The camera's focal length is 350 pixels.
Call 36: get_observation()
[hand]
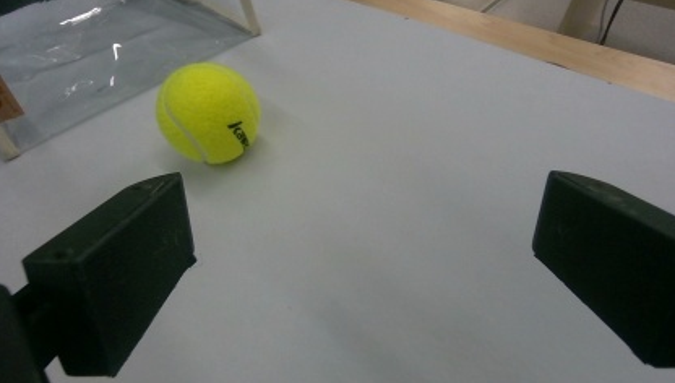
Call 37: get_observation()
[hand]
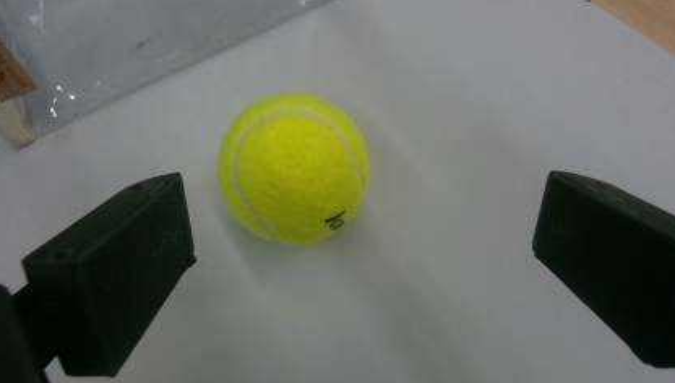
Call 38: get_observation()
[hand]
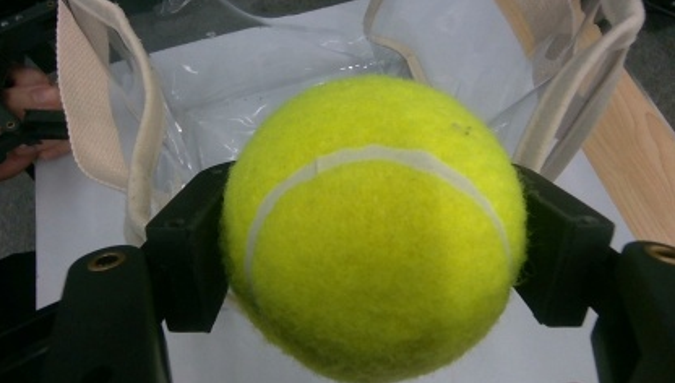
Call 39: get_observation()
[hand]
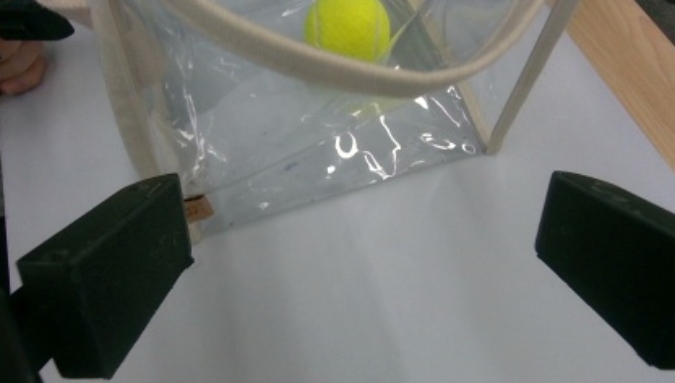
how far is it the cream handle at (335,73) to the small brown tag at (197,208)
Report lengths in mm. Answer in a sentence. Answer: The direct distance between the cream handle at (335,73) and the small brown tag at (197,208) works out to 178 mm.
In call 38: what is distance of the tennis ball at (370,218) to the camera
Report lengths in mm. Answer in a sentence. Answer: The depth at the tennis ball at (370,218) is 63 mm.
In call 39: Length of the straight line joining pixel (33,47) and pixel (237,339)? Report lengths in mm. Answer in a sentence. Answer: The vector from pixel (33,47) to pixel (237,339) has a length of 296 mm.
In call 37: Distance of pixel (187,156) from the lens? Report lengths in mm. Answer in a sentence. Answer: Seen from the camera, pixel (187,156) lies at a depth of 203 mm.
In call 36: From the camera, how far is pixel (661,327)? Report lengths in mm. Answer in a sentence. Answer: From where the picture was taken, pixel (661,327) is about 63 mm away.
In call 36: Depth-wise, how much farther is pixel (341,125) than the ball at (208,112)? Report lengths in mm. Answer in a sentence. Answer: Along the optical axis, pixel (341,125) lies beyond the ball at (208,112) by 68 mm.
